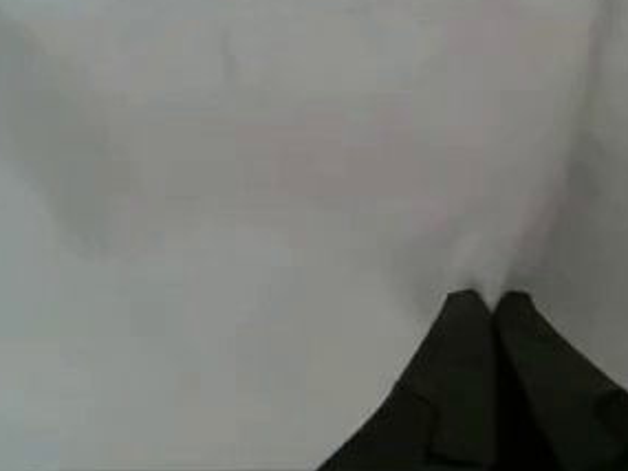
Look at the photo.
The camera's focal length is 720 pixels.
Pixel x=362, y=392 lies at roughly 16.0 centimetres from the camera.
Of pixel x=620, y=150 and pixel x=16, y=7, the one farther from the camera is pixel x=16, y=7.
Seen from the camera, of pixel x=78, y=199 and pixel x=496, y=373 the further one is pixel x=78, y=199.
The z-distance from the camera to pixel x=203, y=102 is 15.4 centimetres.
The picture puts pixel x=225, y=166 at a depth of 15.7 centimetres.
